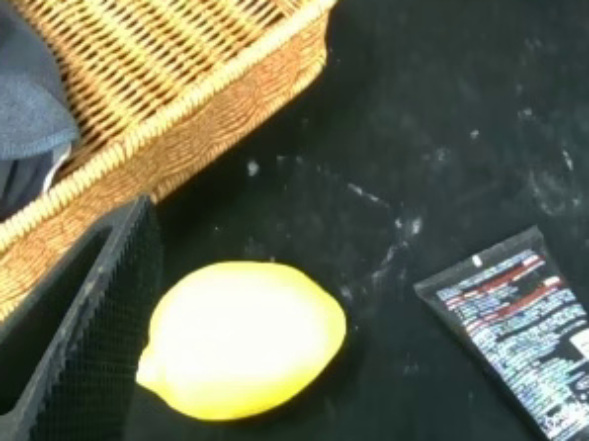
In a horizontally flipped print of this photo, which half, right or left, should you tell a friend to check for the tube?
Options: right | left
Answer:
left
If this picture were projected onto a screen, which side would the tube be on for the audience in front: right or left?
Options: left | right
Answer:
right
